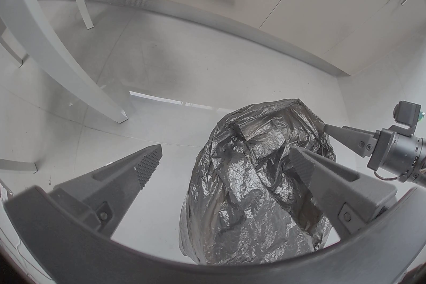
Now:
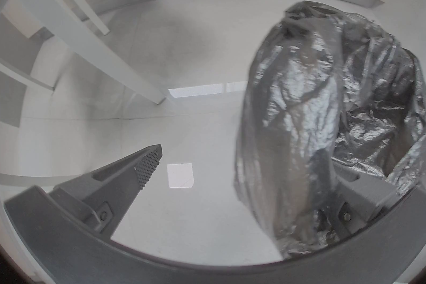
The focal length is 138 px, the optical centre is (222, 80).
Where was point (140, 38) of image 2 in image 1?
[120, 48]
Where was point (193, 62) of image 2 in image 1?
[162, 93]
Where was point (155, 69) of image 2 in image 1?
[125, 87]
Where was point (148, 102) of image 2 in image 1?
[111, 118]
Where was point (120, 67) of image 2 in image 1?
[99, 98]
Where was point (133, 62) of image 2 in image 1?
[107, 72]
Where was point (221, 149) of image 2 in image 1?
[167, 177]
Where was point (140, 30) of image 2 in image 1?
[123, 40]
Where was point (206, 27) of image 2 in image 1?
[184, 62]
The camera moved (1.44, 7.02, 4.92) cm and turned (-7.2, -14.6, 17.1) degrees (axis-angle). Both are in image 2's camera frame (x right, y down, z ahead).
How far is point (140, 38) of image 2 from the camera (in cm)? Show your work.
Match in image 1: (120, 48)
Lens distortion: too large to triangulate
Depth by eye ≈ 39.4 cm
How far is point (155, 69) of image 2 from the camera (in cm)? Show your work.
Match in image 1: (125, 87)
Lens distortion: too large to triangulate
Depth by eye ≈ 35.1 cm
